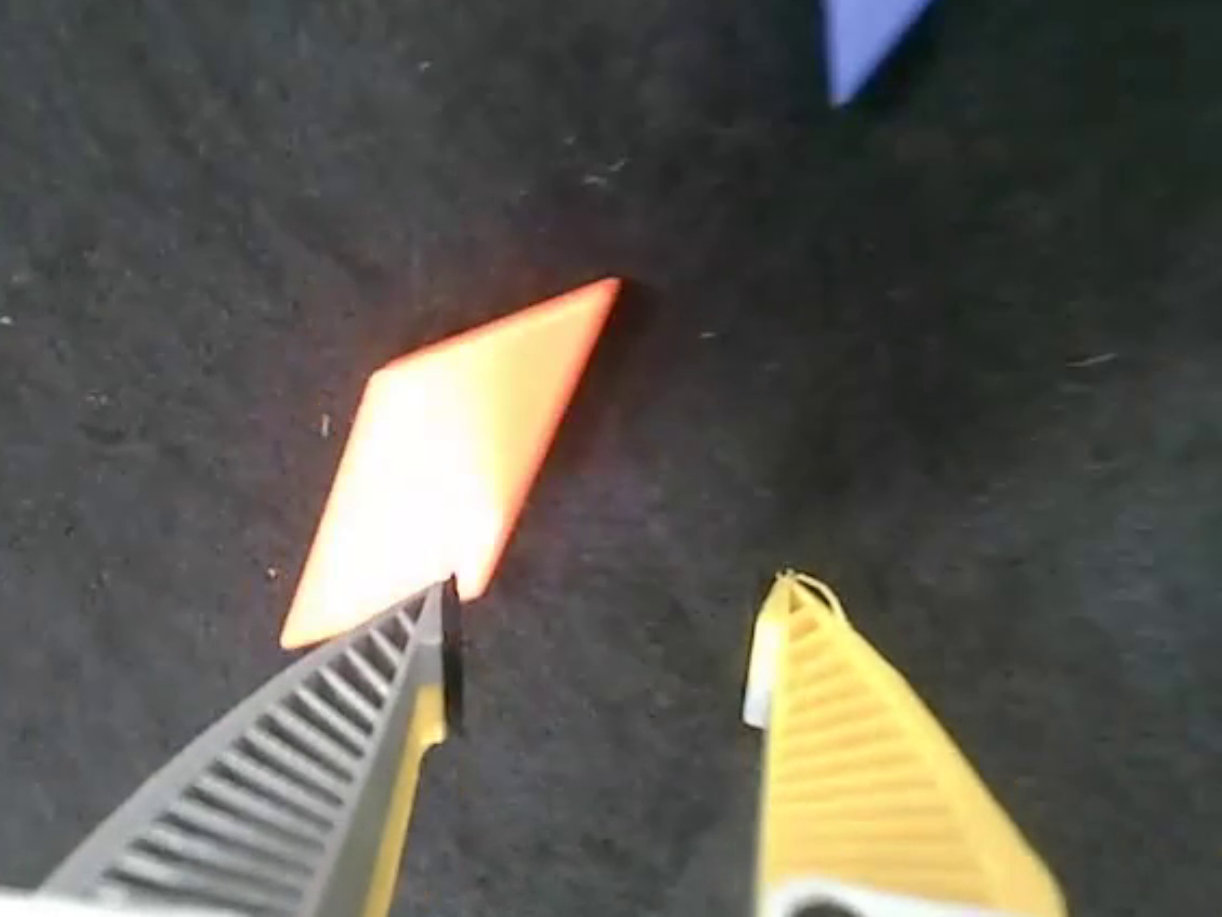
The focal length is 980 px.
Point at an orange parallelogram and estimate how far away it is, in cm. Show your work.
Pixel: (451, 451)
Opposite edges: (354, 420), (524, 497)
Apparent span = √((524 − 354)² + (497 − 420)²) = 187 px
True span ≈ 2.9 cm
Distance from the camera = focal length × true span / apparent span = 980 × 2.9 / 187 = 15.2 cm
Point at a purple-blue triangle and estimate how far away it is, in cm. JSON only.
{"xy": [878, 9], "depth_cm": 11.1}
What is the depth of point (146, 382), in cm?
15.9
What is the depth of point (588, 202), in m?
0.132
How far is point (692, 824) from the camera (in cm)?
17.0
